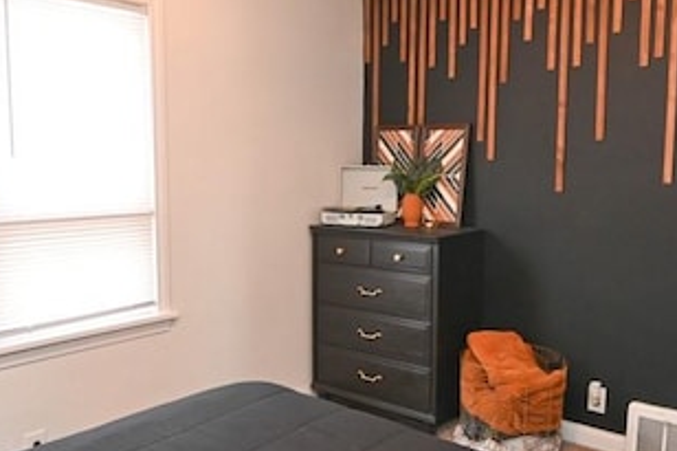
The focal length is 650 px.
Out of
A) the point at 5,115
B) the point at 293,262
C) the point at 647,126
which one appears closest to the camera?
the point at 5,115

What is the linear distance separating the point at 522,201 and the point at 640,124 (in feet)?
2.31

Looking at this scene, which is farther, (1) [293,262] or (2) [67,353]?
(1) [293,262]

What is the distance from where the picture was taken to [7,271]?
2539 millimetres

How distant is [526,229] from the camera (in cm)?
354

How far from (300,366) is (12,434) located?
163 centimetres

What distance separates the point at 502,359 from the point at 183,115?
1962 millimetres

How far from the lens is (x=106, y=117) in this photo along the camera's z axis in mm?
2797

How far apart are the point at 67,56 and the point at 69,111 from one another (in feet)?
0.73

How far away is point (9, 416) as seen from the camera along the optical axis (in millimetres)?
2524

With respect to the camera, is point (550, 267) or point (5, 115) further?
point (550, 267)

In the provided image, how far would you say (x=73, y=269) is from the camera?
275 centimetres

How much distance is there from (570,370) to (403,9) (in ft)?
7.45

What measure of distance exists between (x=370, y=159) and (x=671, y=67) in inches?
69.6

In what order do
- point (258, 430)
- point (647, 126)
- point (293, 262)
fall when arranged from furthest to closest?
point (293, 262), point (647, 126), point (258, 430)

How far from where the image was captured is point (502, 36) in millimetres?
3523

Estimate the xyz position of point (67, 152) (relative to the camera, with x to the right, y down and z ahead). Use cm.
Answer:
(-113, -30, 268)

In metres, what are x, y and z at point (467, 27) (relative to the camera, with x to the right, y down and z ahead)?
(0.72, -1.11, 3.65)

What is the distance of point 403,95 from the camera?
3.96m

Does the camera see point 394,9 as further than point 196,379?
Yes

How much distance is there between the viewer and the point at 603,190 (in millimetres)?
3269

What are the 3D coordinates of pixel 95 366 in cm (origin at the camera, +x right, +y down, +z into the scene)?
(-105, 61, 279)

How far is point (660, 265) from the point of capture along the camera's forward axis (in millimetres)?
3124
